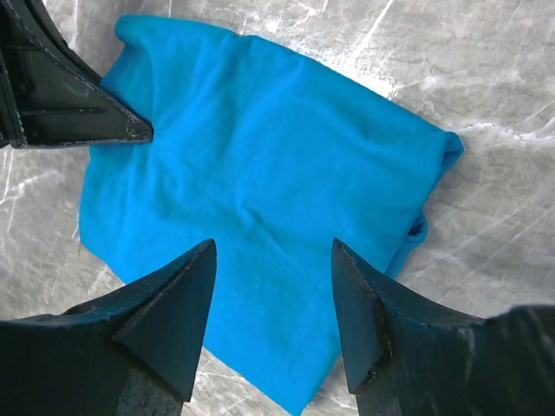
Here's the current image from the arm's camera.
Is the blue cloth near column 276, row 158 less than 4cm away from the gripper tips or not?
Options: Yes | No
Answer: No
